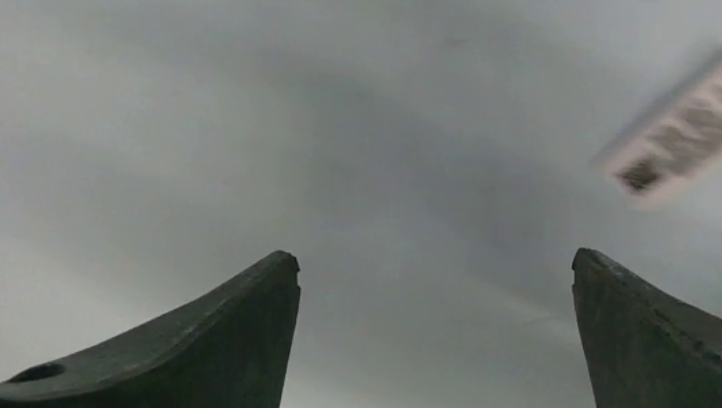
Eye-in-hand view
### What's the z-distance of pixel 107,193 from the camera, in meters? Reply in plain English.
0.257 m or so.

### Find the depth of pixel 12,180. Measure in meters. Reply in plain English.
It's 0.271 m away.

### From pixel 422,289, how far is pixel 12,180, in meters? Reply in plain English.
Roughly 0.183 m in a straight line.

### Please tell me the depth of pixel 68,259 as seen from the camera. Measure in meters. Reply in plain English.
0.280 m.

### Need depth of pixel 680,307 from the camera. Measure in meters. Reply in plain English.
Depth: 0.098 m.

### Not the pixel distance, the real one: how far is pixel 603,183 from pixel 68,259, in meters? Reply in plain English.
Estimated: 0.232 m.

